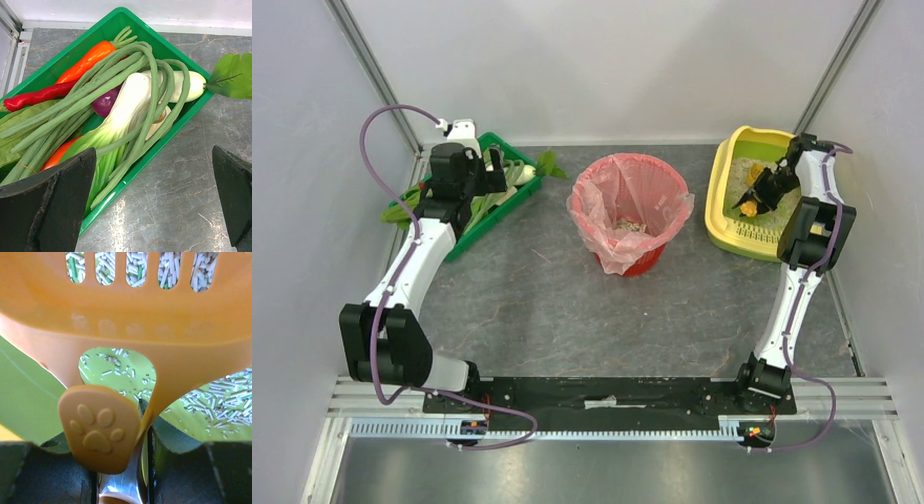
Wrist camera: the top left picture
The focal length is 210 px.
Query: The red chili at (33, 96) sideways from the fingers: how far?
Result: Left: 0.196 metres.
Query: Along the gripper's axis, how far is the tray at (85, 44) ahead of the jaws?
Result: 0.276 metres.
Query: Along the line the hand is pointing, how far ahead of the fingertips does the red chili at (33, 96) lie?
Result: 0.170 metres.
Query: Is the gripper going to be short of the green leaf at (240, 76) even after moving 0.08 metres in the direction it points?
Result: Yes.
